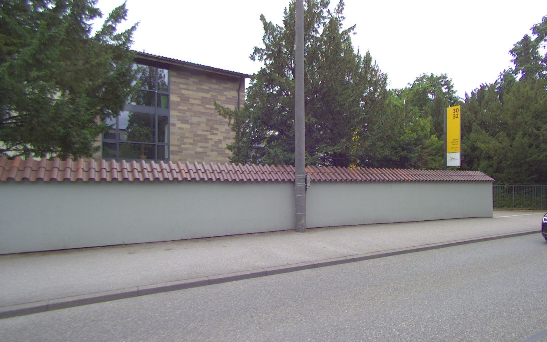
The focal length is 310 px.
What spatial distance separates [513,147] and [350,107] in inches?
618

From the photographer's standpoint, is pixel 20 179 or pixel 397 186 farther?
pixel 397 186

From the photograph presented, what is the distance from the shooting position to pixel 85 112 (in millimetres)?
8315

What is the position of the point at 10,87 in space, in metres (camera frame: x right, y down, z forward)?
(-5.97, -1.81, 7.25)

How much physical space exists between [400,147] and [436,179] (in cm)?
195

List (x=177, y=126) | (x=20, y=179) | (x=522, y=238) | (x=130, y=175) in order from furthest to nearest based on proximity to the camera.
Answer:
(x=177, y=126), (x=522, y=238), (x=130, y=175), (x=20, y=179)

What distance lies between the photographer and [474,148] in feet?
74.9

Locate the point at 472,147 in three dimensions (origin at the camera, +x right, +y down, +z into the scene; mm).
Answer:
(16956, -1898, 25795)

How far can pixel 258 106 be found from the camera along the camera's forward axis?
10843 millimetres

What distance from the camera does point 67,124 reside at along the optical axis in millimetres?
7892

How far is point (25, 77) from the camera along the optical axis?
22.6ft

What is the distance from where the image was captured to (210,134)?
66.4ft

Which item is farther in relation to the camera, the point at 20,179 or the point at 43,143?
the point at 43,143

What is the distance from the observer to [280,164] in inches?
411

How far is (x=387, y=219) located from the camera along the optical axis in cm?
1117

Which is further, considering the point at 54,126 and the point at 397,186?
the point at 397,186

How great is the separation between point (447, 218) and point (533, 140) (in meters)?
12.2

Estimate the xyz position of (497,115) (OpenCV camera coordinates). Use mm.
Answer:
(15436, -3657, 20858)

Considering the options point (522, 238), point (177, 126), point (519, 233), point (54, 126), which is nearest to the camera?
point (54, 126)

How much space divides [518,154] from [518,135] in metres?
1.27

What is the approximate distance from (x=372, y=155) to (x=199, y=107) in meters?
12.1

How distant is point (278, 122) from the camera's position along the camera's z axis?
453 inches

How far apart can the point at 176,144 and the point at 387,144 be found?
12423 mm
